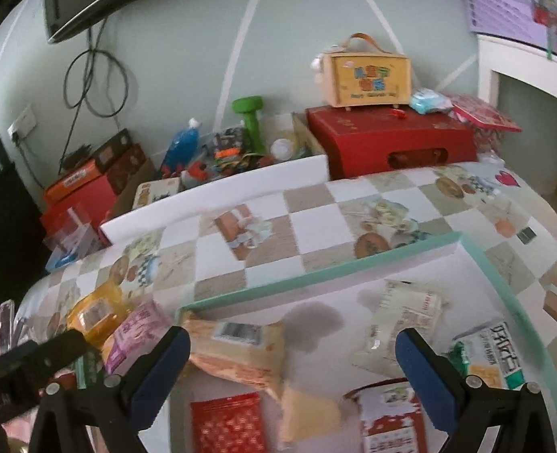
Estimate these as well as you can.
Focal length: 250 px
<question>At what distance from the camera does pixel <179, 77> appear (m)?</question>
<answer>It's roughly 0.498 m from the lens.</answer>
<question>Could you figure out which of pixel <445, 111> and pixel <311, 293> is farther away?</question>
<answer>The farther one is pixel <445, 111>.</answer>
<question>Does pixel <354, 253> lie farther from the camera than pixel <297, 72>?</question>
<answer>No.</answer>
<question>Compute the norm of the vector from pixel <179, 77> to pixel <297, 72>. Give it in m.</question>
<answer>roughly 0.286 m</answer>
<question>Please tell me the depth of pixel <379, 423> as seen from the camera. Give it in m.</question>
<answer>0.103 m, roughly.</answer>
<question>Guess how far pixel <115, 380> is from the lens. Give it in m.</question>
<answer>Pixel <115, 380> sits about 0.058 m away.</answer>
